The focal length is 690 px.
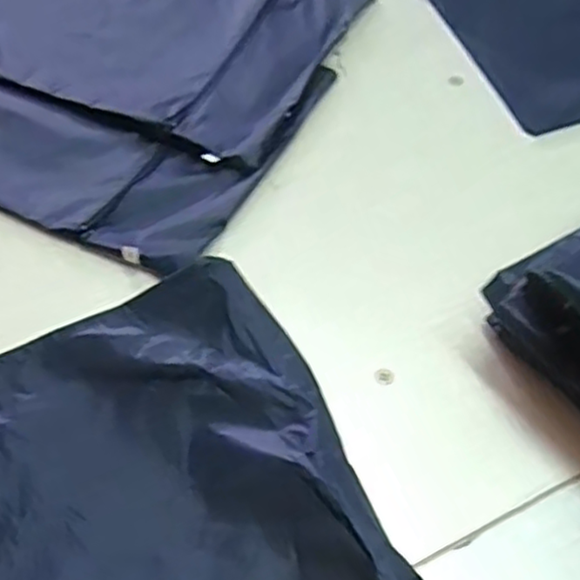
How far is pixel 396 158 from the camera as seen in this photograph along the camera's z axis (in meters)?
0.606

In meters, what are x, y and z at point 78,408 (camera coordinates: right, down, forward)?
(-0.137, 0.078, 0.449)

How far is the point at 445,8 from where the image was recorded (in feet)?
2.416

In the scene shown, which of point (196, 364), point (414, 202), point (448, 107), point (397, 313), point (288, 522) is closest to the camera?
point (288, 522)

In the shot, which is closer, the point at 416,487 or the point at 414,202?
the point at 416,487

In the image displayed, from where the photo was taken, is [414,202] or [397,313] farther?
[414,202]

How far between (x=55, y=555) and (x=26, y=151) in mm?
336

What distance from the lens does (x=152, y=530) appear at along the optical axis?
40.4 centimetres

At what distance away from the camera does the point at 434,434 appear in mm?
455

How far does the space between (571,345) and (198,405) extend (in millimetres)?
242

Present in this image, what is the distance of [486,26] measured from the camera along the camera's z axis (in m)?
0.718

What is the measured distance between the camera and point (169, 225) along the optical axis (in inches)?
21.57

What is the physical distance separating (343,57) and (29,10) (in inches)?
11.51

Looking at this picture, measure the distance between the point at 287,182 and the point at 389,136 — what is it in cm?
10.7

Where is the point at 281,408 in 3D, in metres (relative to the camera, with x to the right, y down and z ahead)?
(-0.005, 0.076, 0.432)

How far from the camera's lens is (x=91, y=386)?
18.04 inches

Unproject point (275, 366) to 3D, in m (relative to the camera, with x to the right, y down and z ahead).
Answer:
(-0.009, 0.050, 0.448)

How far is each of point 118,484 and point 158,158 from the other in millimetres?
281

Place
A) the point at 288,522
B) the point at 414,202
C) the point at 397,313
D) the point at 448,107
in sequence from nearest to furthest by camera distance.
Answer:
the point at 288,522
the point at 397,313
the point at 414,202
the point at 448,107

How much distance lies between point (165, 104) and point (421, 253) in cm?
25.6

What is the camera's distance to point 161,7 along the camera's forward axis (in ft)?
2.347

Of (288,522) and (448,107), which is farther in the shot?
(448,107)

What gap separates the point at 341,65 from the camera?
0.674 meters
